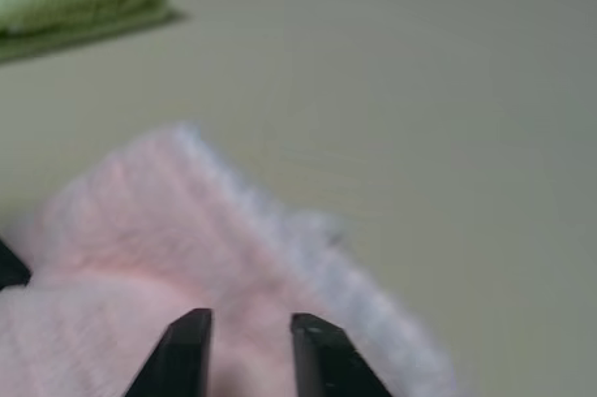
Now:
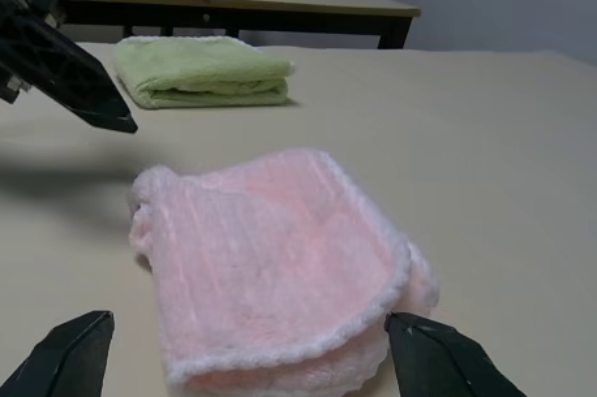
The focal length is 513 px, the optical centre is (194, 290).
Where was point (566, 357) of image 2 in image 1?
out of view
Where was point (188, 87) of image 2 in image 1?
[22, 27]
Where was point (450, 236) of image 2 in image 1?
[436, 204]
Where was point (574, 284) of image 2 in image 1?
out of view
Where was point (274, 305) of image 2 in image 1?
out of view
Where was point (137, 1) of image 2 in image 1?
out of view
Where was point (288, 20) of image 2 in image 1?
out of view
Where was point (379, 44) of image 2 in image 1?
out of view
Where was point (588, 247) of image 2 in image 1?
out of view
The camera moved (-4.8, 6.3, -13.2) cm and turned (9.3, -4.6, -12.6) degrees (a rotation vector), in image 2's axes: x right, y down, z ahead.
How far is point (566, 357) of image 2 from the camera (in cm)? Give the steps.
Same point in image 1: out of view, so can't triangulate
Depth ≈ 26.6 cm
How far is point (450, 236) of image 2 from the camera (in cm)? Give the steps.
Same point in image 1: (436, 204)
Lens distortion: small
With the camera's turn undone = (436, 204) rotated by (-9.3, 4.6, 12.6) degrees = (491, 347)
Parallax in y = 347 - 236 = 111 px
Pixels from centre = 347 - 290 = 57 px
Depth = (focal length · move down - pixels from centre · move ahead) / parallax = (513 · 6.3 - 57 · (-13.2)) / 111 = (3231.9 - (-752.4)) / 111 = 3984.3 / 111 = 35.9 cm
